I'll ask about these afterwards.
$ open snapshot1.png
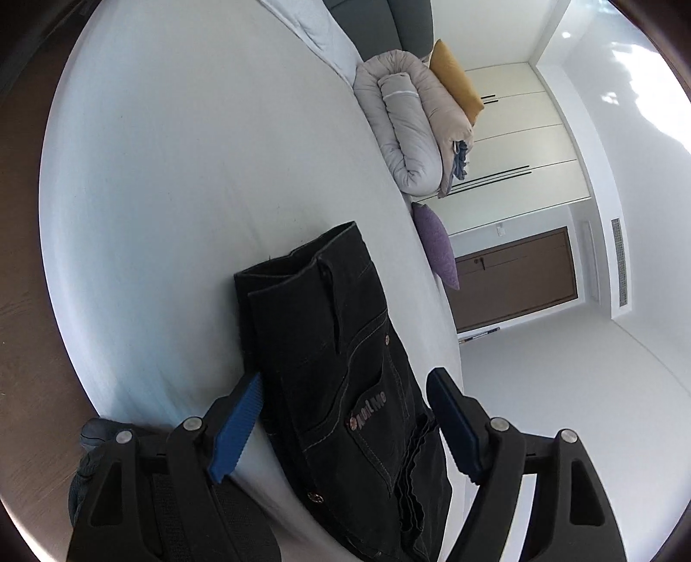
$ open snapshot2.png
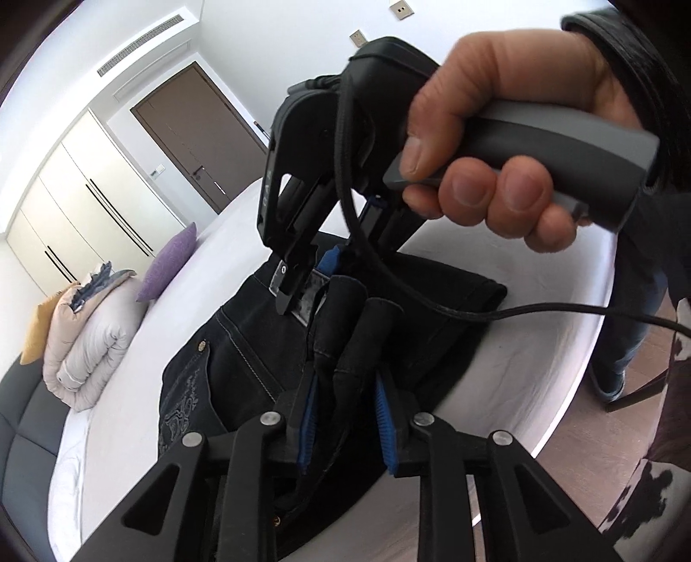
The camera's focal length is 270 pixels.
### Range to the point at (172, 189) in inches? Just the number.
87.0

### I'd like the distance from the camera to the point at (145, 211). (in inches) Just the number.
72.6

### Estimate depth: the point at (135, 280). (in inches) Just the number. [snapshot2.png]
48.0

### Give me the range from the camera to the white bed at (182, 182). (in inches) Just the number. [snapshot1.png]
4.6

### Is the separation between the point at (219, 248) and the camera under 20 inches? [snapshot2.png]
No.

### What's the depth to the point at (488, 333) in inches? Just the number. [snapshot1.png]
116.9

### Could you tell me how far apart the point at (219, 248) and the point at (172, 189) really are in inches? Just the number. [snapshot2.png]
90.0

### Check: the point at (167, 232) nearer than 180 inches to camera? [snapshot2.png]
Yes.

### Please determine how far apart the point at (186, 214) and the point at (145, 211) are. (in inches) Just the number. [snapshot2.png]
21.0

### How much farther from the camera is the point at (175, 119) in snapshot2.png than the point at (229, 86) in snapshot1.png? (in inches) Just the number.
71.7

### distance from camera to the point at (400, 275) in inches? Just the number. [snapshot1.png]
21.8

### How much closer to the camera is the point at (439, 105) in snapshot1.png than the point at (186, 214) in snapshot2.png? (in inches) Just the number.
58.0

